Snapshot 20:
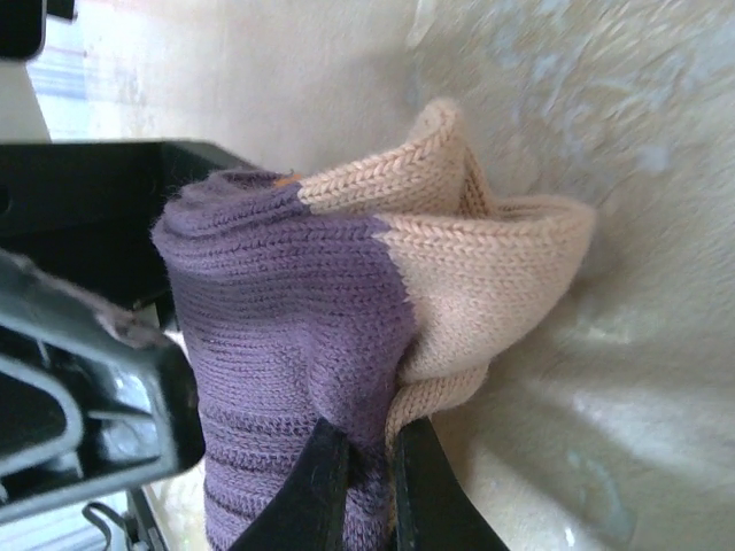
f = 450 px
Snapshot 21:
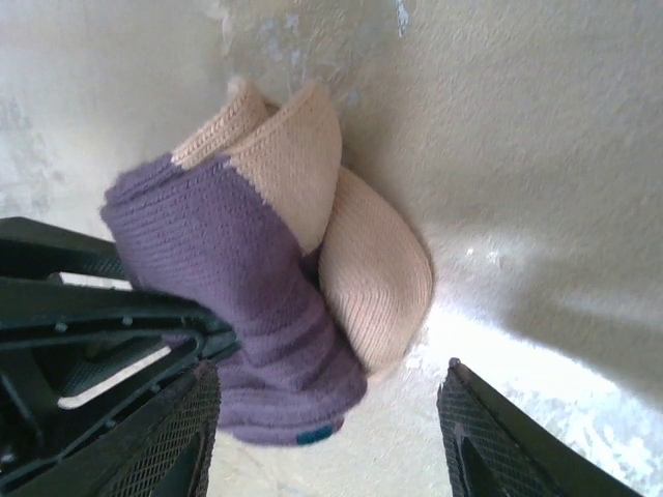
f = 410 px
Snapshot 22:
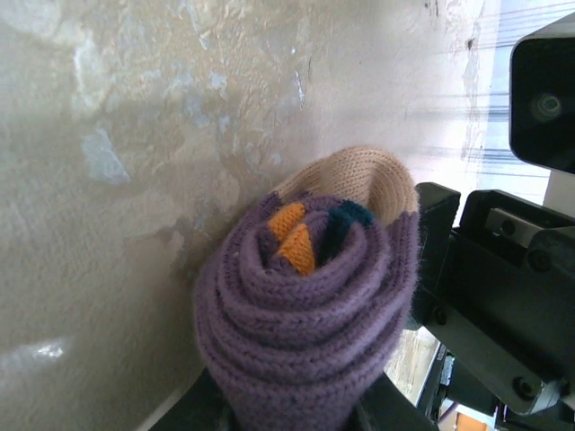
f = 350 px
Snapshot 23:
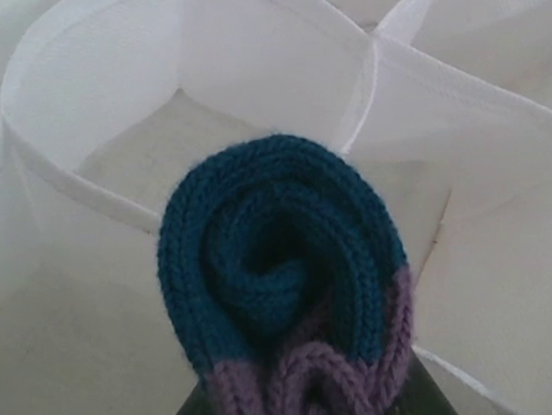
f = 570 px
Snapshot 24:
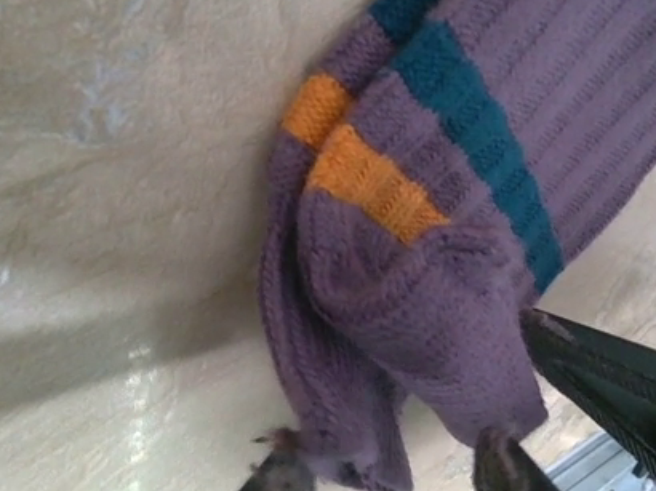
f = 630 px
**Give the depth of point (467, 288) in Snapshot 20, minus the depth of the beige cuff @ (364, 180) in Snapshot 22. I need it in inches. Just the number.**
-1.1

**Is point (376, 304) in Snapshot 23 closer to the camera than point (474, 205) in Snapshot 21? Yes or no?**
Yes

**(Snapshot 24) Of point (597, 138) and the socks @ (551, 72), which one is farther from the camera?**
point (597, 138)

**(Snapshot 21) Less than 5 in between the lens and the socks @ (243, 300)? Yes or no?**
Yes

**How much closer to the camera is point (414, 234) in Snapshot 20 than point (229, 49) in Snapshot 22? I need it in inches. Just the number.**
1.1

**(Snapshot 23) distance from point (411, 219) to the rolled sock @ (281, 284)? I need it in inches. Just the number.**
6.3

